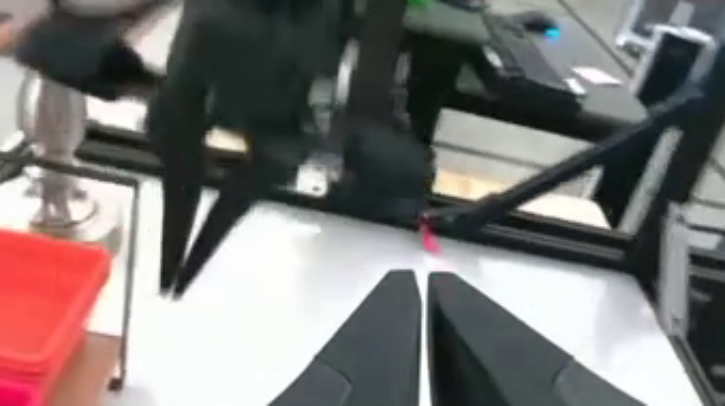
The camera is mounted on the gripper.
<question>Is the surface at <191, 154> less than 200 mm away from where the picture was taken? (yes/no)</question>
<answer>No</answer>
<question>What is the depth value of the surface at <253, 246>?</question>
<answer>About 70.4 cm</answer>
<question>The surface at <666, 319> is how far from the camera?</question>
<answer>About 74.8 cm</answer>
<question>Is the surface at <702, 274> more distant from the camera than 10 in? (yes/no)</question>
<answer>Yes</answer>
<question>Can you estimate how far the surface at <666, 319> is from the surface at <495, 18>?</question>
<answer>About 81.7 cm</answer>
